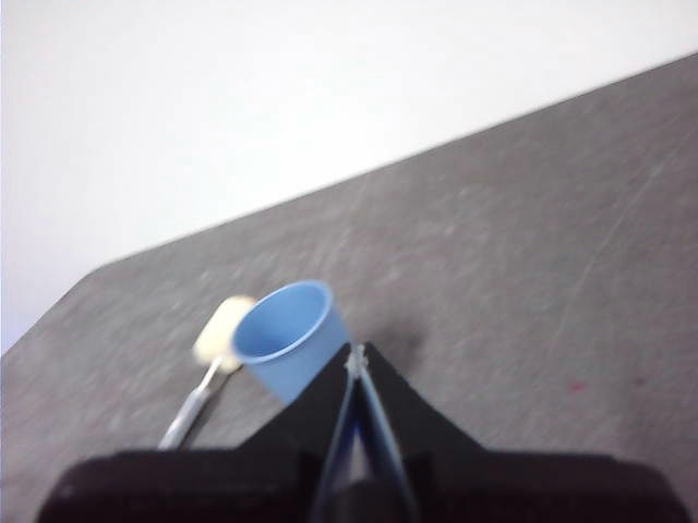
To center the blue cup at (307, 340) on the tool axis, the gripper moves 3.2 cm to the left and 9.2 cm down.
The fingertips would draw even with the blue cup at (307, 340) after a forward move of 16.3 cm.
